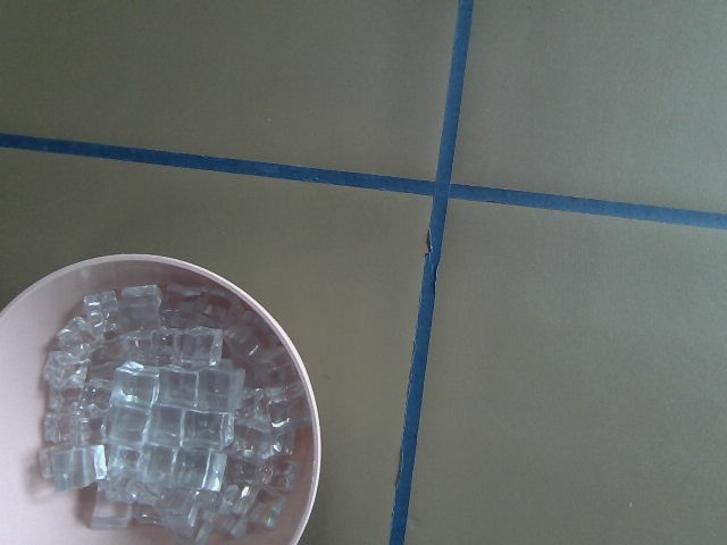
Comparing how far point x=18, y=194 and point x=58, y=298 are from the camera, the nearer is point x=58, y=298.
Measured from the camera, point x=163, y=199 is 37.9 cm away.
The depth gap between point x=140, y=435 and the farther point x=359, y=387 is 4.9 cm.
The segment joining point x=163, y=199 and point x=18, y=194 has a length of 11.0 cm.
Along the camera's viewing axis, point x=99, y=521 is 32.9 cm out.
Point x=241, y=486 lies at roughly 32.0 cm from the camera.
